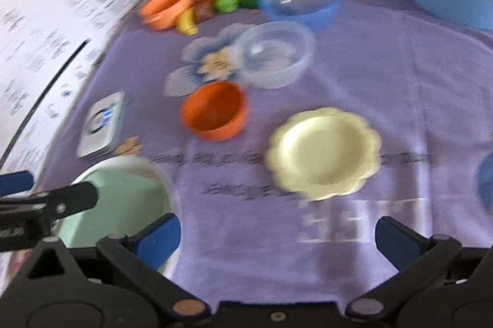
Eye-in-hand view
the orange bowl seen at (x=214, y=112) z-depth - 31.3 cm
the pale yellow scalloped plate width estimate - 10.7 cm
Distance (the pale yellow scalloped plate seen at (x=323, y=154), the orange bowl seen at (x=214, y=112)) - 12.3 cm
